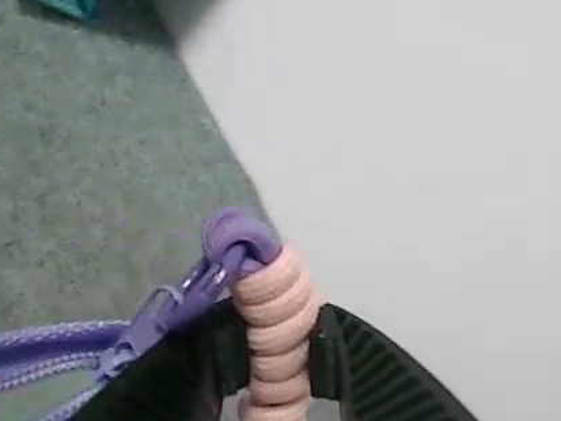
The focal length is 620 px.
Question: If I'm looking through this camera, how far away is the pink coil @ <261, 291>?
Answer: 5 in

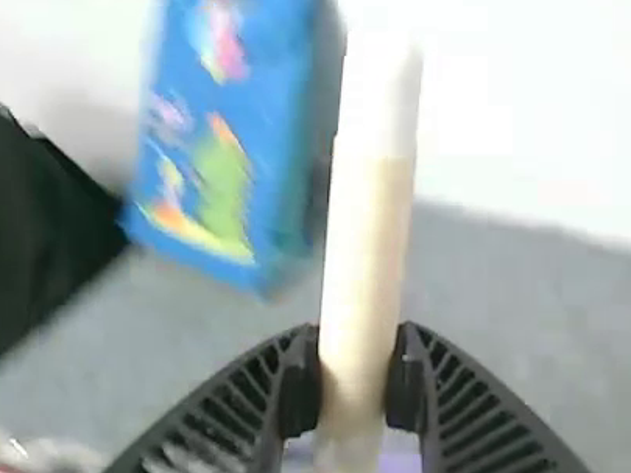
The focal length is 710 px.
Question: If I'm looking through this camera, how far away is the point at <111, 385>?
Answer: 22 in

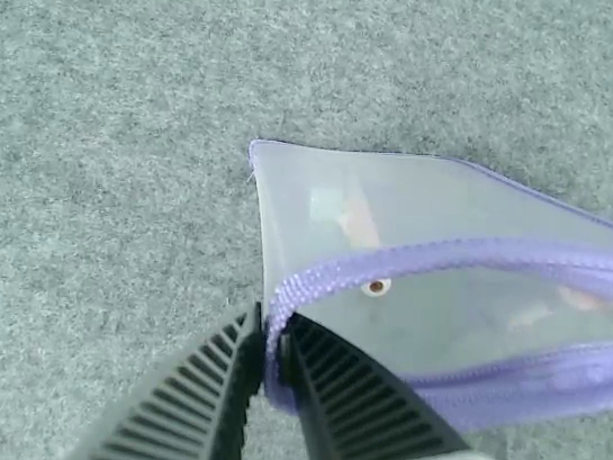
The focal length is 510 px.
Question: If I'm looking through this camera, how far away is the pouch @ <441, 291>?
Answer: 11 in

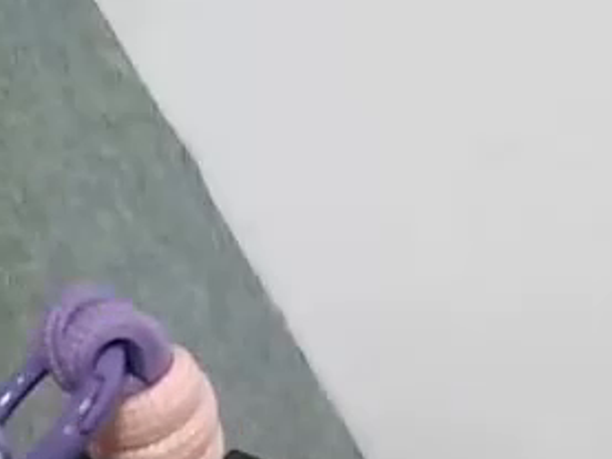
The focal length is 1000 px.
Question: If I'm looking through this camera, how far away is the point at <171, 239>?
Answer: 21 in

